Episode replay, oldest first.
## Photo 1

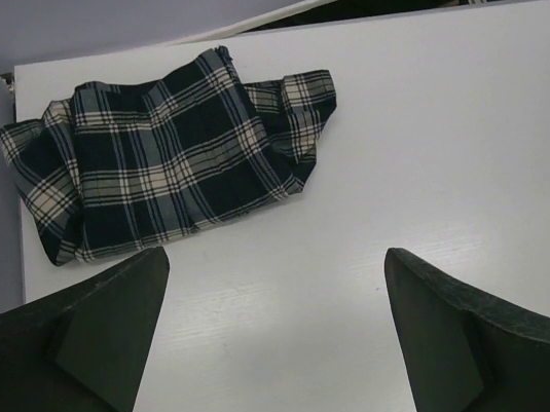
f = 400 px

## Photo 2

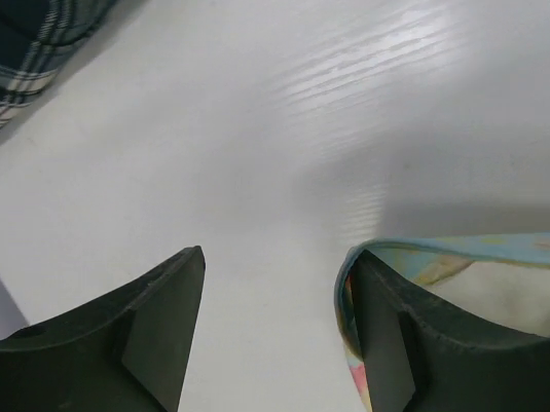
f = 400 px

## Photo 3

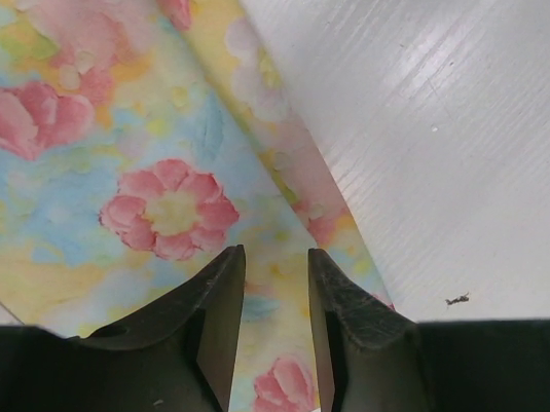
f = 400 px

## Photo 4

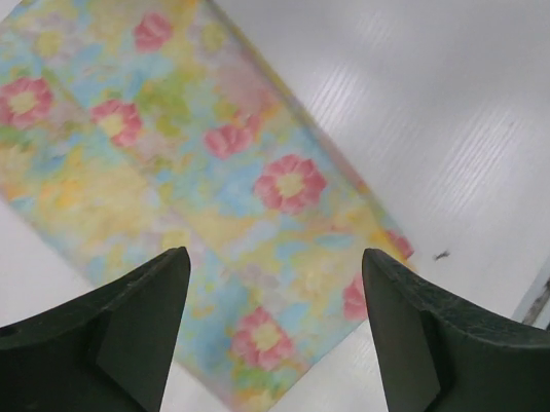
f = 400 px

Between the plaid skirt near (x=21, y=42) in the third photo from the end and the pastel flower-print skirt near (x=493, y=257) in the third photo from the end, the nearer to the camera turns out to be the pastel flower-print skirt.
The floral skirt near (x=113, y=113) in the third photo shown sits 158 mm from the camera.
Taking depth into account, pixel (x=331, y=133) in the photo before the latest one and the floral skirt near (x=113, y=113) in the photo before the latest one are 87 mm apart.
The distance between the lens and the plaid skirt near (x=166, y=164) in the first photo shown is 452 mm.
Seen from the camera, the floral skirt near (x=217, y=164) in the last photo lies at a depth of 325 mm.
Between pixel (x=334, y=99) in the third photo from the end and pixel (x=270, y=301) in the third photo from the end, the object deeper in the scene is pixel (x=270, y=301) in the third photo from the end.
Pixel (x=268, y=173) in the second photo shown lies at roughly 221 mm from the camera.
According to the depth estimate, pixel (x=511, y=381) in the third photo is 30 mm from the camera.
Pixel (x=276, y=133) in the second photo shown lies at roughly 210 mm from the camera.
